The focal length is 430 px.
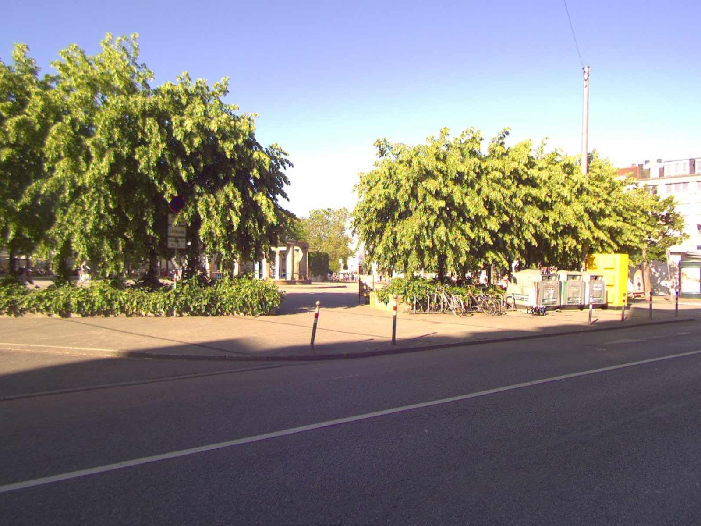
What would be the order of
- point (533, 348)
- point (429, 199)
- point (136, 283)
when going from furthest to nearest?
point (429, 199) → point (136, 283) → point (533, 348)

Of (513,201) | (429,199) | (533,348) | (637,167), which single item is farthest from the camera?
(637,167)

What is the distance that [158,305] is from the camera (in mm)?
13183

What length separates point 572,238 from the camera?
19563mm

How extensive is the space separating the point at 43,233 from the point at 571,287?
1895cm

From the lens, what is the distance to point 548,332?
39.6 feet

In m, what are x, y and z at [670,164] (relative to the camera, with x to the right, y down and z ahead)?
(50.64, -15.00, 70.54)

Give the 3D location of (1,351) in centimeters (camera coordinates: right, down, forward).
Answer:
(-647, 157, 773)

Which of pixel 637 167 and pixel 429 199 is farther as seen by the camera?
pixel 637 167

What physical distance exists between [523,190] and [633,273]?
853 inches

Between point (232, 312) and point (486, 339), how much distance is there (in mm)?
7863

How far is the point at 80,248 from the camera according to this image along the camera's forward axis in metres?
12.1

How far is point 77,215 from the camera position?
1173cm

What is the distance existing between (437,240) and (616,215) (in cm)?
1006

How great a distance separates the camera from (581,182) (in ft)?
63.3

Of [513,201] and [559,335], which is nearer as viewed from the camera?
[559,335]

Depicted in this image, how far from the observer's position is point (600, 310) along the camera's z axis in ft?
56.8

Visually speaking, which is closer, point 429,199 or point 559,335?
point 559,335

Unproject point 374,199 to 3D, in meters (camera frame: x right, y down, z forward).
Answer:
(0.90, -2.31, 16.38)

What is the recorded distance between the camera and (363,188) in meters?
18.2

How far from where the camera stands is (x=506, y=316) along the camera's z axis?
48.8 ft

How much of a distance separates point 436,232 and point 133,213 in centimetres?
990

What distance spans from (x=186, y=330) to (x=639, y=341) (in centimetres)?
1047
